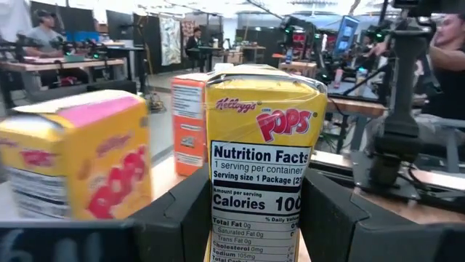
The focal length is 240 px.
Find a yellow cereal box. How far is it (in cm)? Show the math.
Pixel: (267, 102)
Opposite edges: (209, 163), (307, 163)
Apparent size = 307 − 209 = 98 px
Actual size ≈ 3.4 cm
Distance from the camera = focal length × actual size ÷ apparent size = 240 × 3.4 ÷ 98 = 8.3 cm
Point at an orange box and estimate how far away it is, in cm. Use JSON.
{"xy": [187, 84], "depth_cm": 25.4}
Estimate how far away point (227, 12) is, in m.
5.05
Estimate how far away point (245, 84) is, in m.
0.08
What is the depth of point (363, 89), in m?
1.72
